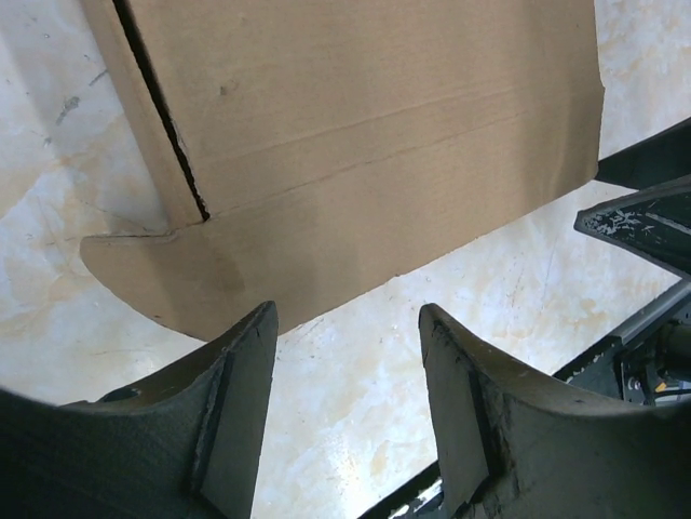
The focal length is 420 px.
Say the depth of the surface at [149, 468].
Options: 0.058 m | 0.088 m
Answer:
0.058 m
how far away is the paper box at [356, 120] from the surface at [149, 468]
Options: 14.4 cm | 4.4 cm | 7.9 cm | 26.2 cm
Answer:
14.4 cm
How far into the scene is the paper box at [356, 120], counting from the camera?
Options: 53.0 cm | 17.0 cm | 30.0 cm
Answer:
17.0 cm
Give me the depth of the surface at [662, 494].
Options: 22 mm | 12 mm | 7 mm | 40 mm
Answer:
40 mm
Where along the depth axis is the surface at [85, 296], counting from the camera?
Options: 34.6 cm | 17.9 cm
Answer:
17.9 cm
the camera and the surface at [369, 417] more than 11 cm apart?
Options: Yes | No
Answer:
Yes
